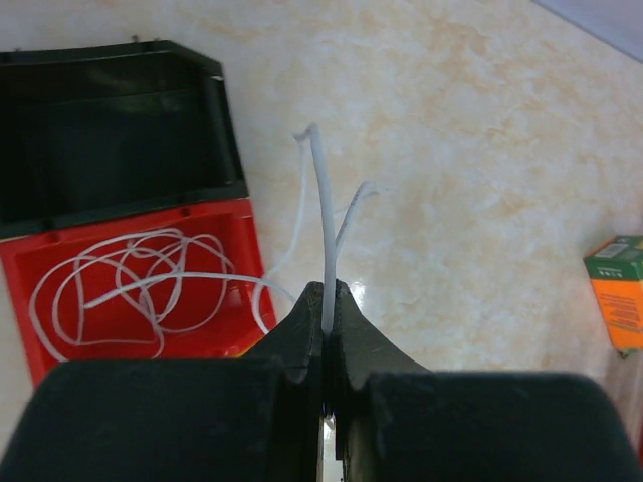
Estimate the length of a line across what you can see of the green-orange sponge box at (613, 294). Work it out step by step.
Actual span ~ 14.6 cm
Edges: (613, 238), (613, 344)
Apparent span = 344 - 238 = 106 px
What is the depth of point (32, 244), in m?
0.26
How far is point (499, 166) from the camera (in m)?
0.47
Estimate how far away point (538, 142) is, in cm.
48.6
